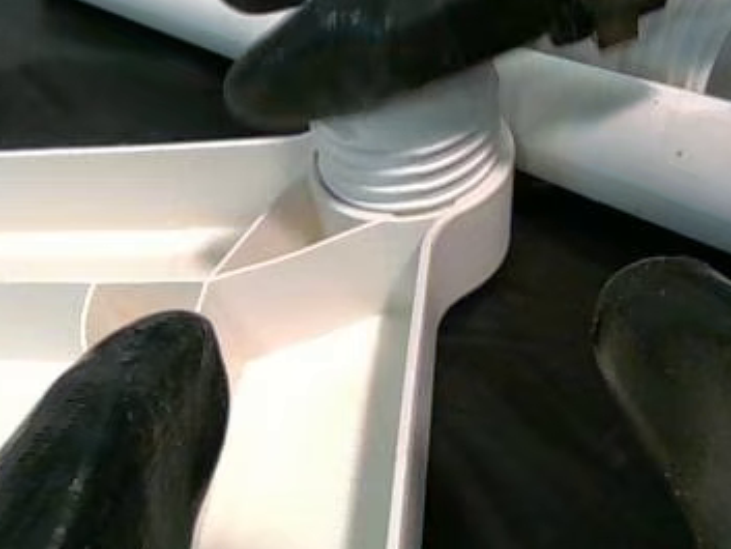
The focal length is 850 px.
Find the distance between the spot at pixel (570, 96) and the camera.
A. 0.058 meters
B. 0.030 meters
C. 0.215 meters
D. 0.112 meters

C

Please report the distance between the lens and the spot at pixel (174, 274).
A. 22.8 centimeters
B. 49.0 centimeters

A

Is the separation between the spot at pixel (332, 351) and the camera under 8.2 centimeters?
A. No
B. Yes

A

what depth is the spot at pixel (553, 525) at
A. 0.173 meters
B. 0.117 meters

A

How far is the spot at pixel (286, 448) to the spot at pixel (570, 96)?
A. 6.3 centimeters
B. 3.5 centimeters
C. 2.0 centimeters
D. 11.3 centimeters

D

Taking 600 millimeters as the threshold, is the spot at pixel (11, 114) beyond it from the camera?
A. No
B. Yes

A

